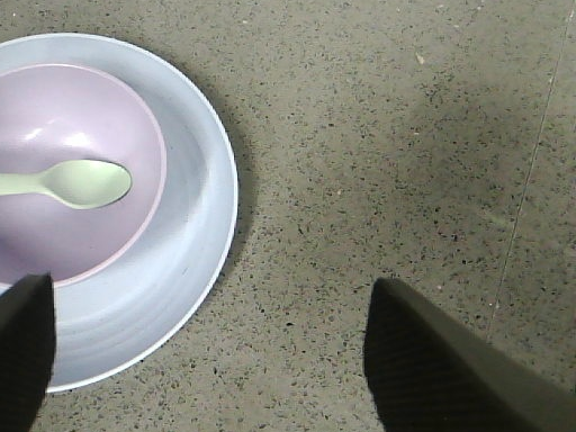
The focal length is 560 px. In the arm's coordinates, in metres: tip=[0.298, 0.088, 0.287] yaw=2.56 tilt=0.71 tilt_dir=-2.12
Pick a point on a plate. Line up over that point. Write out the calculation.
Plate: pixel (119, 313)
Where the gripper would land: (217, 351)
Error right in the image ≈ -0.056 m
Error up in the image ≈ 0.020 m
Image right, in the arm's axes = (cos(yaw), sin(yaw)) = (cos(2.56), sin(2.56)) = (-0.836, 0.549)
Image up, in the arm's axes = (-sin(yaw), cos(yaw)) = (-0.549, -0.836)
Move = error right × image right + error up × image up = -0.056 × (-0.836, 0.549) + 0.020 × (-0.549, -0.836) = (0.036, -0.047) m
New position = tip + move = (0.298, 0.088) + (0.036, -0.047) = (0.334, 0.041) m
Length of the move = √(0.036² + (-0.047)²) = 0.059 m
Lined up before the move (within 0.02 m)? 0.059 ≥ 0.02, so no
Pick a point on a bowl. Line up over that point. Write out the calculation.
Bowl: pixel (34, 117)
Where the gripper would land: (217, 351)
Error right in the image ≈ -0.115 m
Error up in the image ≈ 0.136 m
Image right, in the arm's axes = (cos(yaw), sin(yaw)) = (cos(2.56), sin(2.56)) = (-0.836, 0.549)
Image up, in the arm's axes = (-sin(yaw), cos(yaw)) = (-0.549, -0.836)
Move = error right × image right + error up × image up = -0.115 × (-0.836, 0.549) + 0.136 × (-0.549, -0.836) = (0.021, -0.177) m
New position = tip + move = (0.298, 0.088) + (0.021, -0.177) = (0.319, -0.089) m
Length of the move = √(0.021² + (-0.177)²) = 0.178 m
Lined up before the move (within 0.02 m)? 0.178 ≥ 0.02, so no
